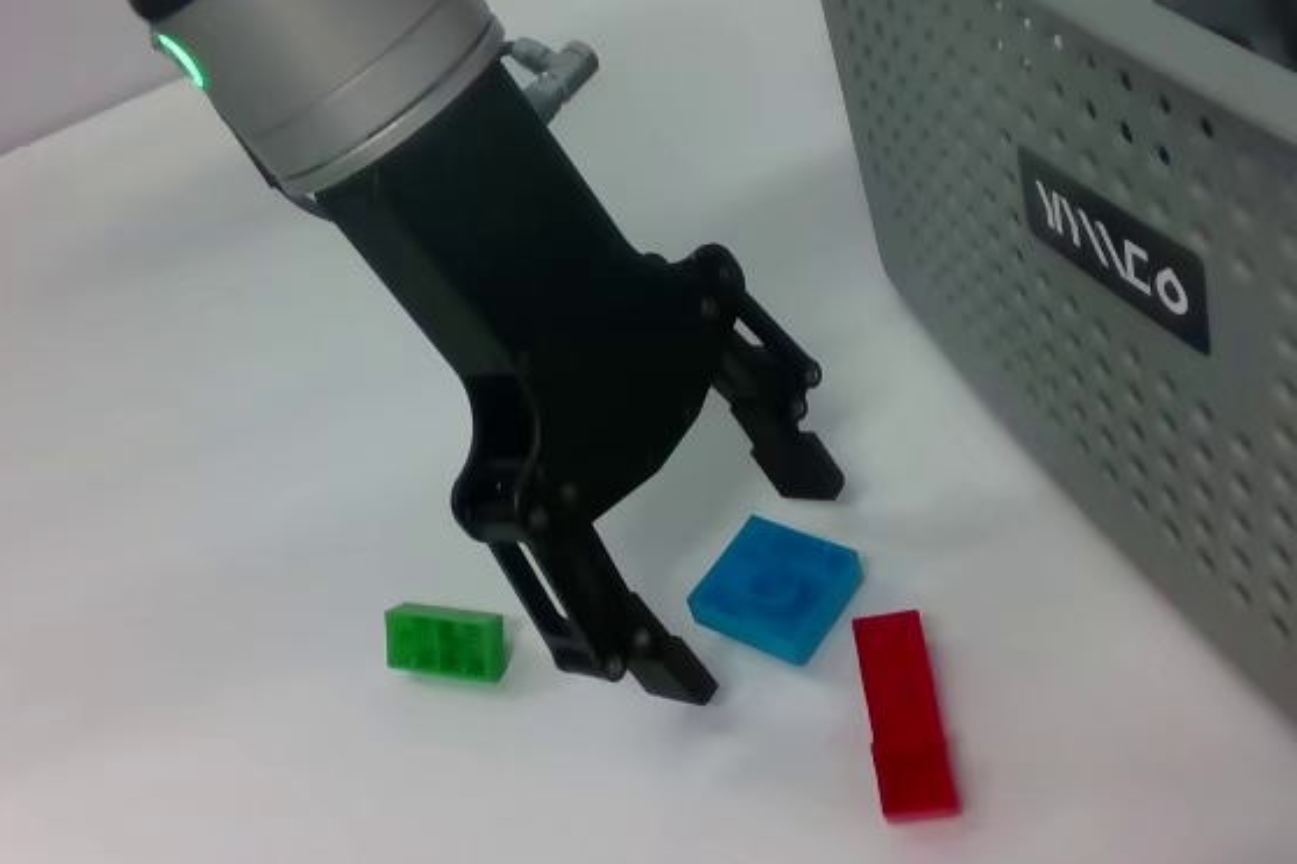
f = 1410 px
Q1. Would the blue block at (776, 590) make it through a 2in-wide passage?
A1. yes

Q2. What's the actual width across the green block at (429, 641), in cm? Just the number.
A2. 2

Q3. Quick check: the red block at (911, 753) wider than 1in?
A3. no

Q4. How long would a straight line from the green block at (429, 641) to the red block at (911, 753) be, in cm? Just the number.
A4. 13

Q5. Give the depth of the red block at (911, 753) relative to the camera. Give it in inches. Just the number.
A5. 12

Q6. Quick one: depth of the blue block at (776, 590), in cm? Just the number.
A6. 35

